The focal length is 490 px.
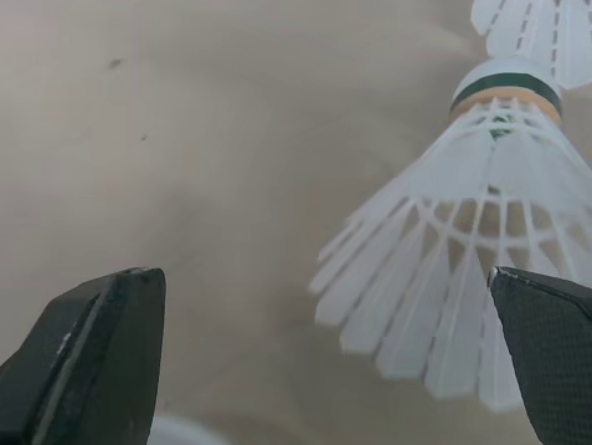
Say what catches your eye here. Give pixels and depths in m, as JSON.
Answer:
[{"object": "white feather shuttlecock", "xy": [477, 255], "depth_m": 0.108}]

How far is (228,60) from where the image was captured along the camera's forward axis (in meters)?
0.147

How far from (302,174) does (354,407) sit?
2.30 inches

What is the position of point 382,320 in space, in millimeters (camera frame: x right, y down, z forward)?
(19, 22, 108)

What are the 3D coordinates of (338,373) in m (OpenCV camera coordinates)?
(0.009, 0.032, 0.103)

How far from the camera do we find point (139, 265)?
118 millimetres

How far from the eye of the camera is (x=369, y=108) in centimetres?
13.4

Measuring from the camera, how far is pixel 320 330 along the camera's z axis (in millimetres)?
108

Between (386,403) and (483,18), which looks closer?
(386,403)

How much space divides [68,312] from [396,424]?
0.215 ft

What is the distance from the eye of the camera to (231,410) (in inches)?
3.91

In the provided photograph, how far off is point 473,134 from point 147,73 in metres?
0.096

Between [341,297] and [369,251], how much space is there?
0.043ft

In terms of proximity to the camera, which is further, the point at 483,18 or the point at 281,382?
the point at 483,18

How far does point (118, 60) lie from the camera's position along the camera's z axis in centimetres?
15.1

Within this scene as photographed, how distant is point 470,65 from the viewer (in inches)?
5.38

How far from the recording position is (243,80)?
14.3 centimetres
